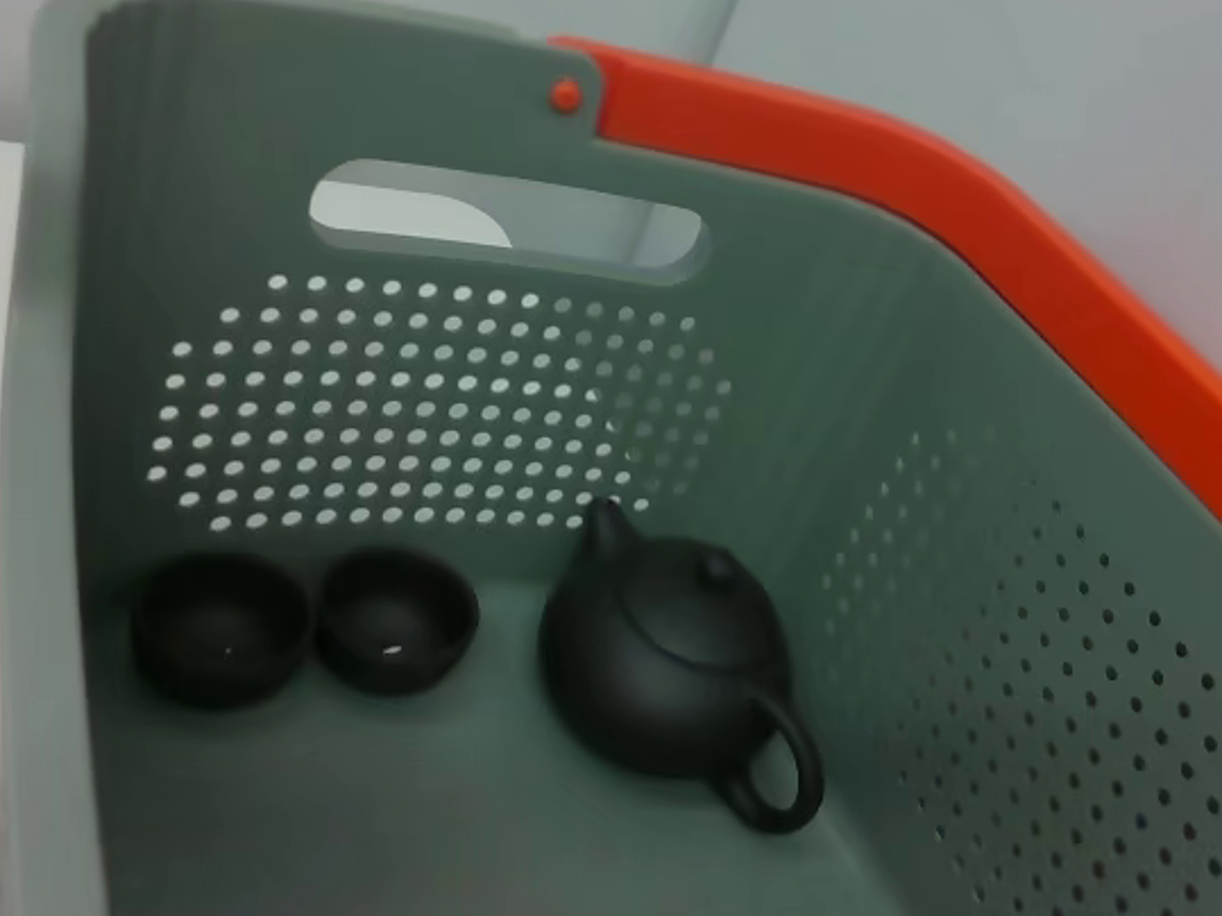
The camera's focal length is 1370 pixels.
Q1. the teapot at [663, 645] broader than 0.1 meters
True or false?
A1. false

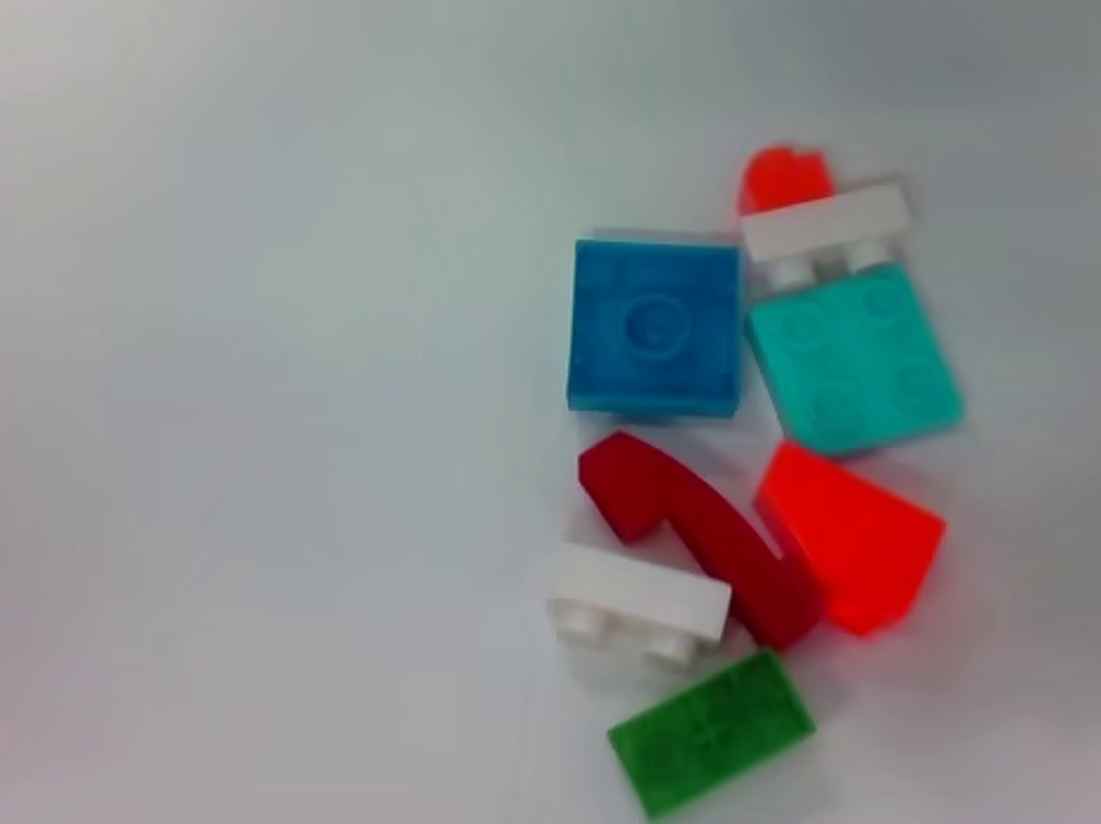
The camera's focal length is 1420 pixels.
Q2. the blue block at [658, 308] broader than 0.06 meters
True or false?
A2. false

